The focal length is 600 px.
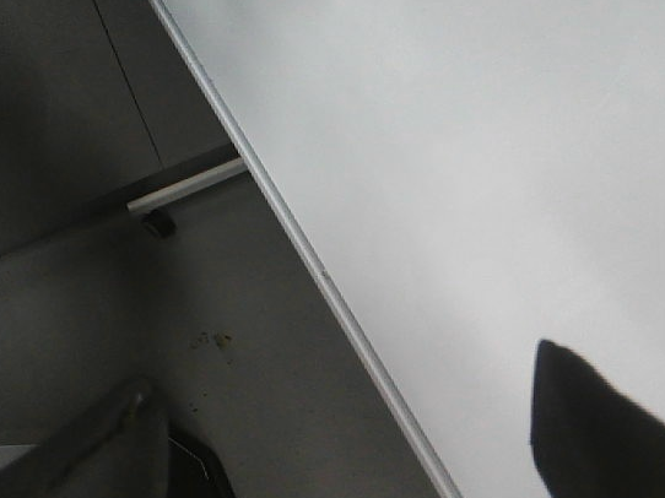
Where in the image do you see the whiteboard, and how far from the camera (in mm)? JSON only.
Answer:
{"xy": [468, 151], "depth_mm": 380}

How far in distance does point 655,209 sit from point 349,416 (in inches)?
33.93

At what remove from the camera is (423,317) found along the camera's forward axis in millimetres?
425

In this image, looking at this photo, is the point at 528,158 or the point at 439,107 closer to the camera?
the point at 528,158

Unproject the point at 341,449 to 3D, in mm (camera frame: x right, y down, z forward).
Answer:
(16, 352, 1065)

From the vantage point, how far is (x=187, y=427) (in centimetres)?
109.3

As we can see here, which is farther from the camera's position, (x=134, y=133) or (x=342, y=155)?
(x=134, y=133)

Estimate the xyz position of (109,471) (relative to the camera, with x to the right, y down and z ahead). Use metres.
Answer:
(-0.033, 0.033, 0.090)

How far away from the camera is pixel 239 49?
558mm

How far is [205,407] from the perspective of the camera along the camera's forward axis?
43.65 inches

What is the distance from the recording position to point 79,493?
81mm

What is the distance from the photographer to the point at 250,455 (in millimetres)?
1066

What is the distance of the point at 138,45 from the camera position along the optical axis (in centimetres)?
96.7

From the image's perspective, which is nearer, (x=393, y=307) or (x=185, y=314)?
(x=393, y=307)

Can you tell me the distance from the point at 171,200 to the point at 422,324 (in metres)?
0.954

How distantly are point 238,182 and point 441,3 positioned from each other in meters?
0.977

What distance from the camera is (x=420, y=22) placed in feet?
1.300

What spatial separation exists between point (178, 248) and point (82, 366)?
289mm
